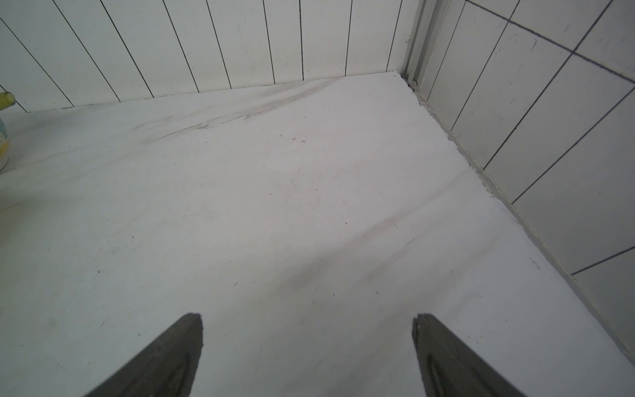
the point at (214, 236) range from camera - 20.1 cm
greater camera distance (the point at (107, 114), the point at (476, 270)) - The point at (107, 114)
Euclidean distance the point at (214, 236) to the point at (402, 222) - 17.2 cm
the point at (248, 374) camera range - 14.1 cm
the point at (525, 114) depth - 23.3 cm
